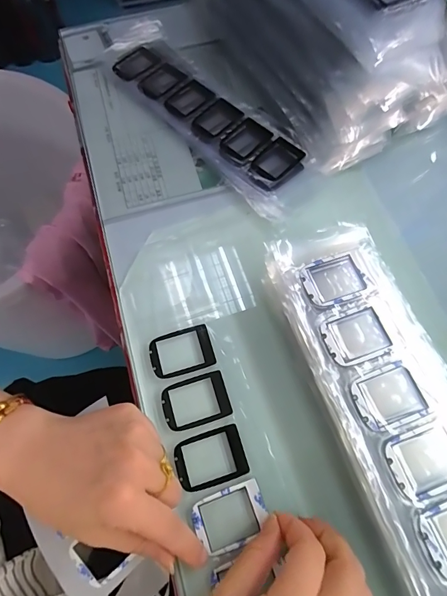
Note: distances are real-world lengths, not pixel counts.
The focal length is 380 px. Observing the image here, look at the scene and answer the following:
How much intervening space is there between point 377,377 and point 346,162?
9.16 inches

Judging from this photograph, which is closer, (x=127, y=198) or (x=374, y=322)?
(x=374, y=322)

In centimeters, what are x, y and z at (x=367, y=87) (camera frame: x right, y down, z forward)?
(12.0, -17.6, 30.3)

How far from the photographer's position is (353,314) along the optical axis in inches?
10.65

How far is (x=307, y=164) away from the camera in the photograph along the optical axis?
0.37m

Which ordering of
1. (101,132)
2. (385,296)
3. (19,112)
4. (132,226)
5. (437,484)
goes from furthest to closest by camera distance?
(19,112)
(101,132)
(132,226)
(385,296)
(437,484)

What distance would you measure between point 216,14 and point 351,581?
21.82 inches

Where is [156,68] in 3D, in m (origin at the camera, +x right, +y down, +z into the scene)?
(-0.077, -0.265, 0.415)

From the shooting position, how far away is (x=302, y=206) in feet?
1.19

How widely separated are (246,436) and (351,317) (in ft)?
0.39

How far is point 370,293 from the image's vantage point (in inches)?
10.84

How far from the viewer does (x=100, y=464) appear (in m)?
0.23

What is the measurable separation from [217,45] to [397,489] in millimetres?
489

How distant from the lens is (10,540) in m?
0.32

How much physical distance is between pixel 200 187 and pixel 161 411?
21.7 cm

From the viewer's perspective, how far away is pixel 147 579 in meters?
0.30

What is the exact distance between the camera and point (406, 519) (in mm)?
230

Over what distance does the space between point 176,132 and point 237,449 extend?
1.020 feet

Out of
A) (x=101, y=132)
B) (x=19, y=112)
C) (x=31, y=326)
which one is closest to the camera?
(x=101, y=132)

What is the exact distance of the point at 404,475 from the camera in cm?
23.5

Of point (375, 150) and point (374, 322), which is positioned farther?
point (375, 150)

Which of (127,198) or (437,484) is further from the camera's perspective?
(127,198)

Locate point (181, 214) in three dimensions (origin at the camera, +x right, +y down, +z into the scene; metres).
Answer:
(-0.041, -0.082, 0.362)
